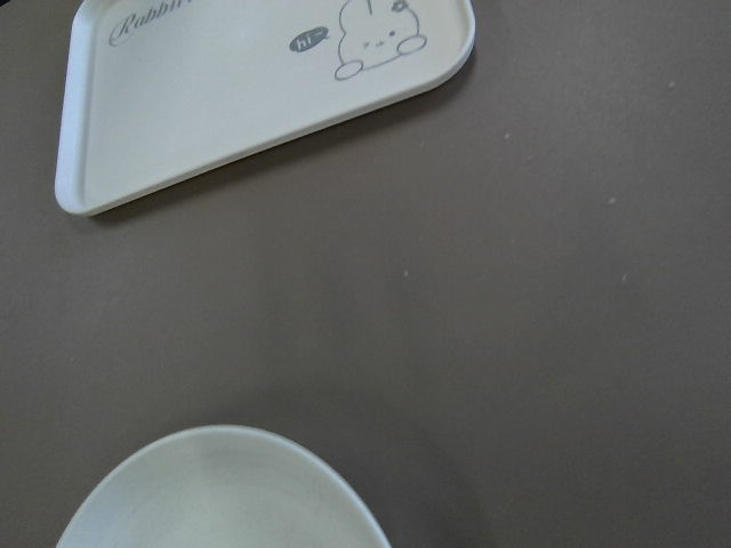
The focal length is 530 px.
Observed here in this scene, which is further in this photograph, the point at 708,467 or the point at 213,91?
the point at 213,91

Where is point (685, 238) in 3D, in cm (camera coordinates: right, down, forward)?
(14.0, -1.5, 23.2)

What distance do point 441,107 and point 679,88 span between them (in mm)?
117

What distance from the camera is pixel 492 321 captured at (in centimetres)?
25.0

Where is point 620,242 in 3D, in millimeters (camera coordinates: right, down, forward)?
(116, -14, 241)

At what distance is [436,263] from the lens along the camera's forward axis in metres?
0.27

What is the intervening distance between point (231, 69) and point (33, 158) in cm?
18.4

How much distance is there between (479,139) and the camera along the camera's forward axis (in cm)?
28.3

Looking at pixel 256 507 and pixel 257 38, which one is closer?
pixel 256 507

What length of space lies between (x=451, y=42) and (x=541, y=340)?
0.18 m

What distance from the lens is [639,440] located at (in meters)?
0.21

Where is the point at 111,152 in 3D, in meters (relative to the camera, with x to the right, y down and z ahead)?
(-0.184, -0.086, 0.380)

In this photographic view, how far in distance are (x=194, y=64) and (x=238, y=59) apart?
3.8cm

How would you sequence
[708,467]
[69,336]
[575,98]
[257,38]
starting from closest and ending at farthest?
[708,467], [575,98], [69,336], [257,38]

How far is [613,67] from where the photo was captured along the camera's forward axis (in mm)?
269

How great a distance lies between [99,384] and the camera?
32.0cm

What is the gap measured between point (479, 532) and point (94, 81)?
0.42 m

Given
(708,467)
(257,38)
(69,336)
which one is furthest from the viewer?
(257,38)

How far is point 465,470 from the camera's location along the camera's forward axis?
233 millimetres

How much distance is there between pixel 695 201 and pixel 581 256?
0.05m

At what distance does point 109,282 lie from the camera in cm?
34.4

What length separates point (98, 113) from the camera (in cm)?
40.0

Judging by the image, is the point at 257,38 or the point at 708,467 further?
the point at 257,38
